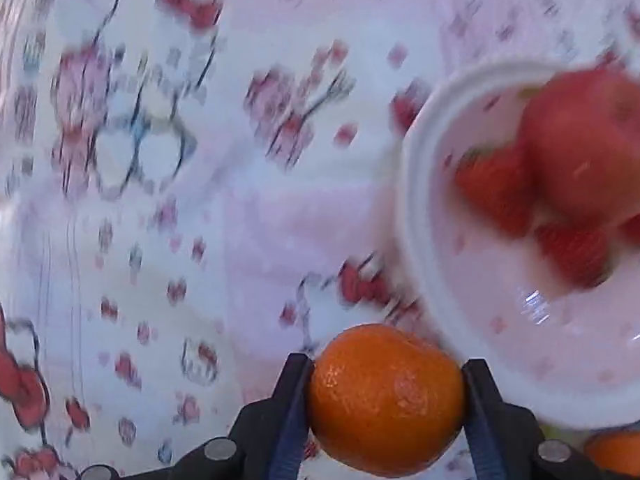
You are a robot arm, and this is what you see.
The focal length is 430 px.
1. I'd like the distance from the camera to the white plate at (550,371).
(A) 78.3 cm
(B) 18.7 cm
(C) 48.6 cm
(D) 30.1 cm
B
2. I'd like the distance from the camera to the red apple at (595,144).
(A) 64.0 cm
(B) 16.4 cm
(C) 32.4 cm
B
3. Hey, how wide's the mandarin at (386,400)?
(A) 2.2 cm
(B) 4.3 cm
B
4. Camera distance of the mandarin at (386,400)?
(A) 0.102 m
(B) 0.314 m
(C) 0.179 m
A
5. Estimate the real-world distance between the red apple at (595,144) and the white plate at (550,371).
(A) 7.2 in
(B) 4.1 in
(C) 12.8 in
B
